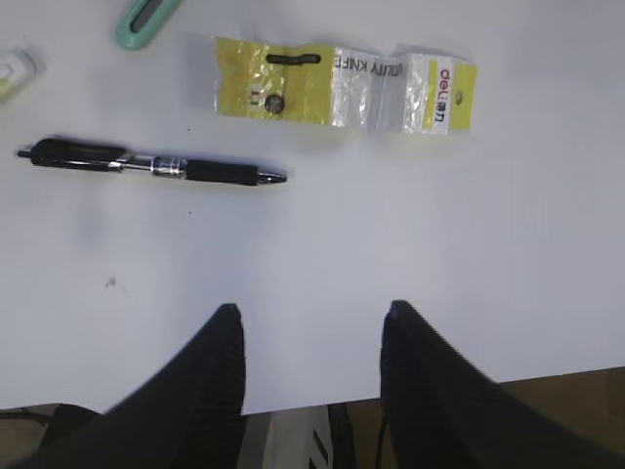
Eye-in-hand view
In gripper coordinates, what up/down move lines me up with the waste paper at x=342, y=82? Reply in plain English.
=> Move the gripper 3.4 cm up.
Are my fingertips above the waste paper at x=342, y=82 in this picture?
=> No.
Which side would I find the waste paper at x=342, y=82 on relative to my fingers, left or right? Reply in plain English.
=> My answer: right.
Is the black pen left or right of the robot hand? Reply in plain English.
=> Confirmed: left.
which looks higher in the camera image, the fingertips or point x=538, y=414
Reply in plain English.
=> In the camera image, the fingertips appear higher than point x=538, y=414.
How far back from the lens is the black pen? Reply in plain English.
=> The black pen sits about 25.9 cm away.
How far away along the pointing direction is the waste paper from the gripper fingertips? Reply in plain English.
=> Around 14.8 cm forward.
